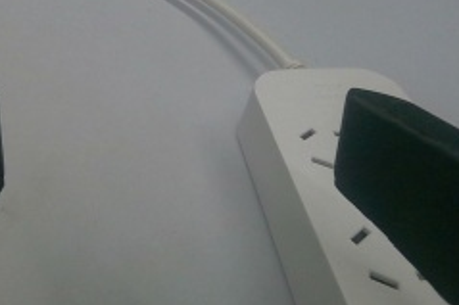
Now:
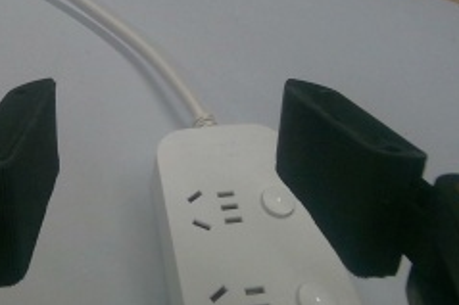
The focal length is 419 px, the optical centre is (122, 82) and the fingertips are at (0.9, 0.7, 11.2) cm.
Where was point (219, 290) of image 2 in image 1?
[360, 232]
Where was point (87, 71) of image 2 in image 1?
[150, 28]
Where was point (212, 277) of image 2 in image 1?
[348, 218]
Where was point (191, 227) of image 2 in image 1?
[310, 165]
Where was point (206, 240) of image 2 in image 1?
[331, 179]
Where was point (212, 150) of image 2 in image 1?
[317, 90]
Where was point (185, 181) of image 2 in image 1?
[293, 119]
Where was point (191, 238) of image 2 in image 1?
[313, 177]
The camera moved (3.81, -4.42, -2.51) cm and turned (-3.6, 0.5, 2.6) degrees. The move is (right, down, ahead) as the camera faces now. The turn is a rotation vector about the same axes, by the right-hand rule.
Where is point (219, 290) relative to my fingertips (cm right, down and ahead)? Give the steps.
In image 1: (360, 232)
Lens distortion: small
Without the rotation = (360, 232) rotated by (3.6, -0.5, -2.6) degrees = (356, 192)
Parallax in x = 356 − 219 = 137 px
Pixels from centre = 356 − 122 = 234 px
Depth = (focal length × move right − pixels from centre × move ahead) / parallax = (419 × 3.81 − 234 × (-2.51)) / 137 = (1596.39 − (-587.34)) / 137 = 2183.73 / 137 = 15.9 cm
Right of the camera = (x − centre x) × depth / focal length = (219 − 122) × 15.9 / 419 = 3.7 cm
Down from the camera = (y − centre y) × depth / focal length = (290 − 82) × 15.9 / 419 = 7.9 cm
Offset = (right, down, depth) − fingertips = (3.7, 7.9, 15.9) − (0.9, 0.7, 11.2) = (2.8, 7.2, 4.7) cm
Would closing now pinch that exact spot? no
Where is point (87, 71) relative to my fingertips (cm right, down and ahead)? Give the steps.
In image 1: (150, 28)
Lens distortion: small
Without the rotation = (150, 28) rotated by (3.6, -0.5, -2.6) degrees = (143, 0)
Parallax in y = 0 − 71 = -71 px
Pixels from centre = 0 − 82 = -82 px
Depth = (focal length × move down − pixels from centre × move ahead) / parallax = (419 × (-4.42) − (-82) × (-2.51)) / (-71) = (-1851.98 − 205.82) / (-71) = -2057.8 / (-71) = 29.0 cm
Right of the camera = (x − centre x) × depth / focal length = (87 − 122) × 29.0 / 419 = -2.4 cm
Down from the camera = (y − centre y) × depth / focal length = (71 − 82) × 29.0 / 419 = -0.8 cm
Offset = (right, down, depth) − fingertips = (-2.4, -0.8, 29.0) − (0.9, 0.7, 11.2) = (-3.3, -1.5, 17.8) cm
Would closing now pinch that exact spot? no
